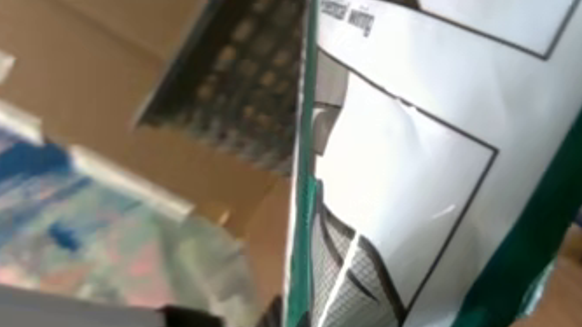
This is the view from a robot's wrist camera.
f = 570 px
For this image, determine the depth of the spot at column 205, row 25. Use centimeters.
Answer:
Approximately 57.1 cm.
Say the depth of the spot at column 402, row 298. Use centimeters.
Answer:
Approximately 6.7 cm.
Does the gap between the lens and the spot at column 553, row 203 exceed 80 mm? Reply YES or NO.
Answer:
NO.
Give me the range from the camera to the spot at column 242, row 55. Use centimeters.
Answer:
Approximately 58.8 cm.
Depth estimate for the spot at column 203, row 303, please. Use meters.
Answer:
Approximately 1.125 m.
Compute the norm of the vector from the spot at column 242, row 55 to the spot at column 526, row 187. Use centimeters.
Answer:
Approximately 54.6 cm.
